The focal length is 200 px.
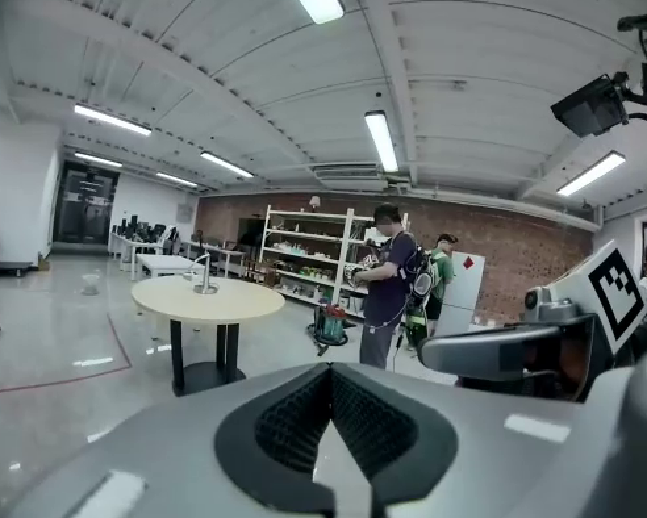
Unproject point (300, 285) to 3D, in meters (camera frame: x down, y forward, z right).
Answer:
(0.622, 4.528, -0.536)

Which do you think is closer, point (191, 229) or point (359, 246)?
point (359, 246)

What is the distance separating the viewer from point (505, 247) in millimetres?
3102

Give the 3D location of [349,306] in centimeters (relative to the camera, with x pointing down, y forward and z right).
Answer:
(93.1, 373.0, 49.4)

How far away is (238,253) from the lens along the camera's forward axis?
18.319 feet

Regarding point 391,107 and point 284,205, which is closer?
point 391,107

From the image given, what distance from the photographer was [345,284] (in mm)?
3928

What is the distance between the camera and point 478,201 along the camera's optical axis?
10.218 ft

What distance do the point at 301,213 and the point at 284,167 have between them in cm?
107.8

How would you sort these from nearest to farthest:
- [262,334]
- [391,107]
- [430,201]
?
[391,107] → [262,334] → [430,201]

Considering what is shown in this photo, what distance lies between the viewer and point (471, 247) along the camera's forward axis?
340.0 cm

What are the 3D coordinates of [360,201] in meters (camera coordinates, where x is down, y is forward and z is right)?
(-1.323, 4.421, 0.852)

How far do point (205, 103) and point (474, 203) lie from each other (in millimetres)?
4874

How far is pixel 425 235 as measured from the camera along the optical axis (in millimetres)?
3788

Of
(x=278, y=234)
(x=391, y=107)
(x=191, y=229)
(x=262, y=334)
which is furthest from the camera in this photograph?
(x=191, y=229)

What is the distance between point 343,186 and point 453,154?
2347mm

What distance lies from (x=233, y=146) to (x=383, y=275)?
13.829 ft

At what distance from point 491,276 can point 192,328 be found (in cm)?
515.9

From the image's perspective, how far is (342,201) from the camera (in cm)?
461.8

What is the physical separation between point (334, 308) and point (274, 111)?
300.1 centimetres

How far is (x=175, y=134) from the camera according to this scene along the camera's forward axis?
10.619ft

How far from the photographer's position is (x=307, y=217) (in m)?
4.53

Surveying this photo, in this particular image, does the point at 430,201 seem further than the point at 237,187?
No
